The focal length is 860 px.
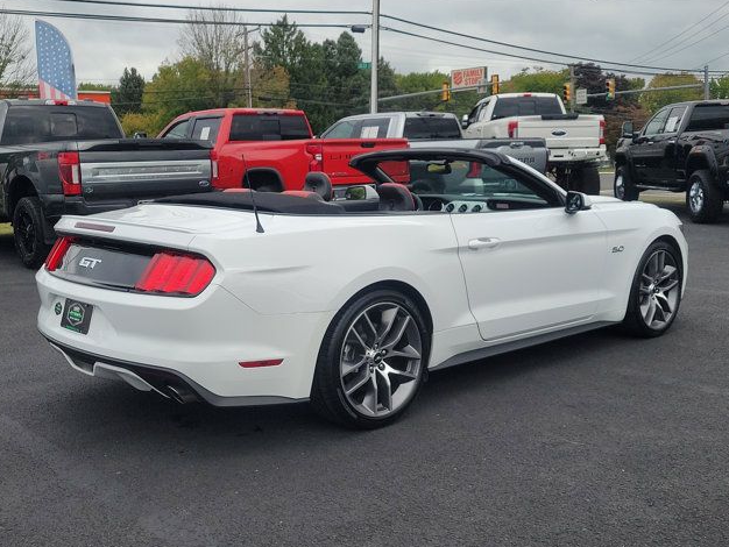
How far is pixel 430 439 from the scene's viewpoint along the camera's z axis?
13.9ft

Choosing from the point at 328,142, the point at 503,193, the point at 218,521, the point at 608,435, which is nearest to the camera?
the point at 218,521

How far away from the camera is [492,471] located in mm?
3807

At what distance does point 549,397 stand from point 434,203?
1575mm

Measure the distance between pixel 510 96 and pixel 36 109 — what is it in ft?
38.7

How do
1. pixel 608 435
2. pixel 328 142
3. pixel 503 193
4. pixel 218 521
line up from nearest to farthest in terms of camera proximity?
pixel 218 521 → pixel 608 435 → pixel 503 193 → pixel 328 142

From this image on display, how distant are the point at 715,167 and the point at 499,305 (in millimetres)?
9777

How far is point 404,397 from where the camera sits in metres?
4.48

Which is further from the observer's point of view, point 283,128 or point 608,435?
point 283,128

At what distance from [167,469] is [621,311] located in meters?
3.40

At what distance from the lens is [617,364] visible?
5.57 meters

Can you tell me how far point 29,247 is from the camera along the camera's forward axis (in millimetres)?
10102

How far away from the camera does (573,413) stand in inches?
181

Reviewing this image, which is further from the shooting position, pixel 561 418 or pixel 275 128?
pixel 275 128

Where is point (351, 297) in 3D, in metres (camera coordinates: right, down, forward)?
(-0.07, 0.12, 4.19)

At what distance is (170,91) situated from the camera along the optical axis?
76.1 metres

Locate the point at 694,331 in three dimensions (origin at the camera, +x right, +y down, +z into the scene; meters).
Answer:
(2.51, 0.44, 6.51)

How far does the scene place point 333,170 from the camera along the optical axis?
40.8ft

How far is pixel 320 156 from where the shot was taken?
12383mm

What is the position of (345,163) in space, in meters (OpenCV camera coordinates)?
(-0.28, -1.61, 12.51)

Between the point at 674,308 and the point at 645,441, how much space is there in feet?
8.04

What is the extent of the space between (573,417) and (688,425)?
0.58 meters

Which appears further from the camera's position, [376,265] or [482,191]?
[482,191]
